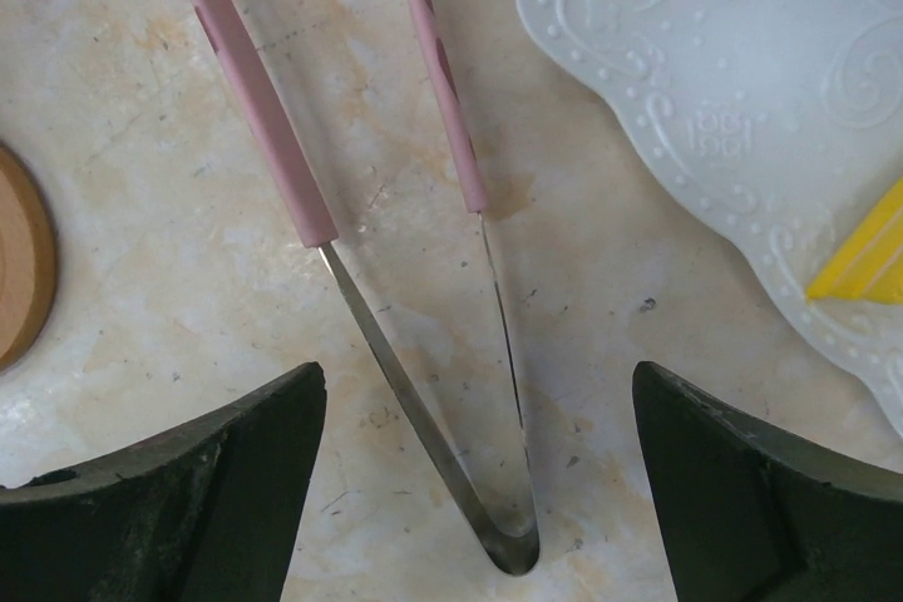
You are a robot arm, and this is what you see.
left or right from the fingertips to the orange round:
Left.
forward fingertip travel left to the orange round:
41 millimetres.
